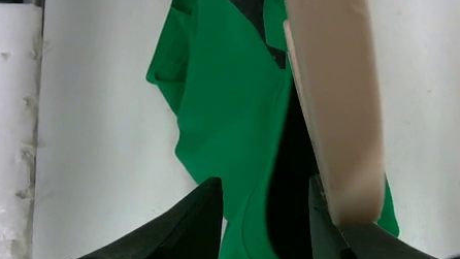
**How much do the fingers need to go left or right to get in line with the green t-shirt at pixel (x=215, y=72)?**
left: 4.6 cm

**Looking down the gripper's axis, how far ahead of the tips is the green t-shirt?**
~16.6 cm

